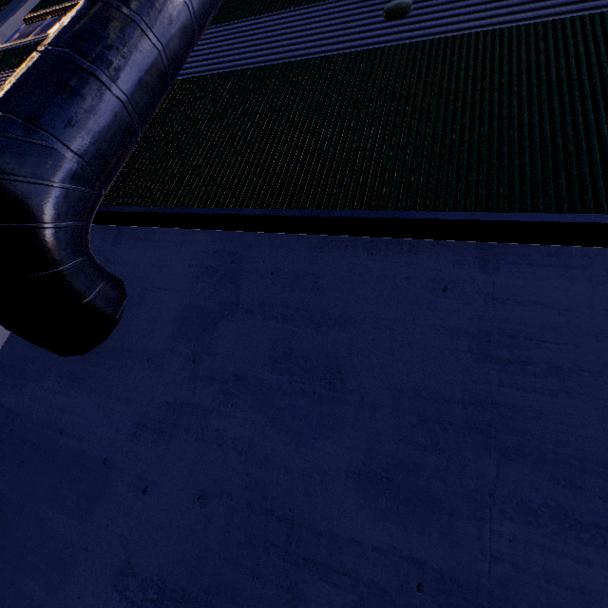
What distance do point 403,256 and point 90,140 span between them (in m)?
2.93

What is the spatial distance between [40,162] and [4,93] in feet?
2.16

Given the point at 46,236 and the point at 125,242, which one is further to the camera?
the point at 125,242

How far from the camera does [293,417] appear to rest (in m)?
2.30

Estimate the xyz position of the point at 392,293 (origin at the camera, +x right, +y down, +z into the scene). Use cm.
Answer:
(73, -9, 251)

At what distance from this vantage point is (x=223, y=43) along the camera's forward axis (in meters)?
5.20

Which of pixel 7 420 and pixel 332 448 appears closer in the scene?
pixel 332 448

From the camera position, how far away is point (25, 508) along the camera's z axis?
256 cm

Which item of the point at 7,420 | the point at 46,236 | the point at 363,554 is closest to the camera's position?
the point at 363,554

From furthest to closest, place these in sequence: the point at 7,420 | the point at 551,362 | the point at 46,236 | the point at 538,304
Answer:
the point at 7,420 > the point at 46,236 > the point at 538,304 > the point at 551,362

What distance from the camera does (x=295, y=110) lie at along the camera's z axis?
12.8 feet

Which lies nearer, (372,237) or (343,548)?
(343,548)

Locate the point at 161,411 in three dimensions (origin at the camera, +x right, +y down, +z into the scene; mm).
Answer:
(-1218, 925, 2607)

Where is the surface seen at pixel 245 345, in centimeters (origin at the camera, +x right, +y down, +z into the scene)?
(-51, 36, 267)

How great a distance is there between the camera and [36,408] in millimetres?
2967

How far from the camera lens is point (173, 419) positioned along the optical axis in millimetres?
2551

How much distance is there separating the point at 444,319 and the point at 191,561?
248 cm

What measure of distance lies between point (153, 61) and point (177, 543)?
440 cm

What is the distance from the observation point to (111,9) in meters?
2.91

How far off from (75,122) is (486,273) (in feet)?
11.9

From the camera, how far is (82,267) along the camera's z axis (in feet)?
9.09

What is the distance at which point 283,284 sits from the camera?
111 inches

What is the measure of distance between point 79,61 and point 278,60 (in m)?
2.85
